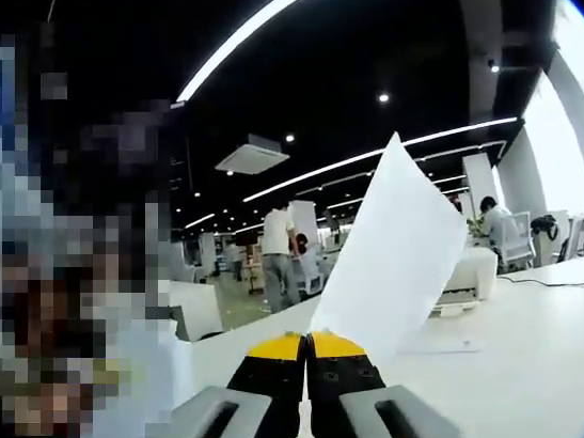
Guess how far the point at (188, 71) is from the lens. Answer in metres. Just the number. 1.80
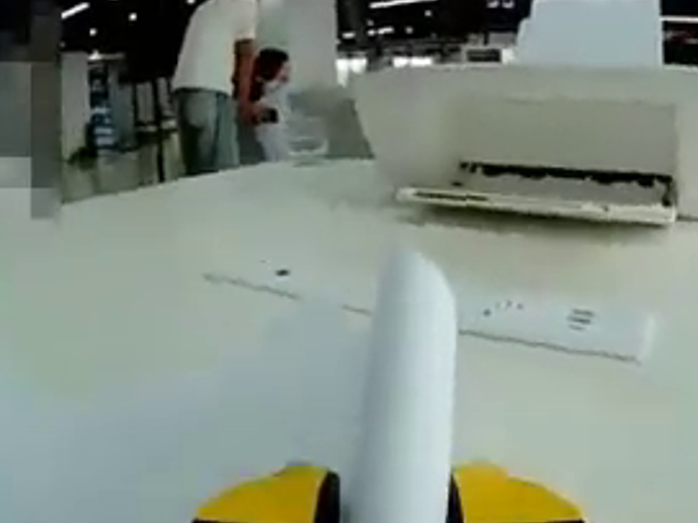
Guess how far the point at (567, 153) is from the lens. Answer in metres. Just the number. 0.52
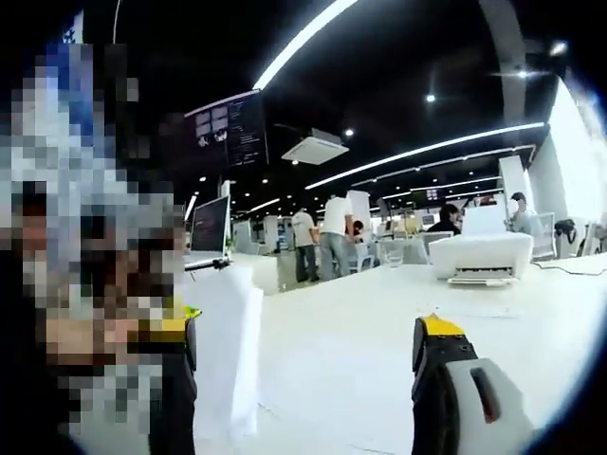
Guess how far the point at (309, 65) is from the lens. Answer in metres. Just the number. 1.76
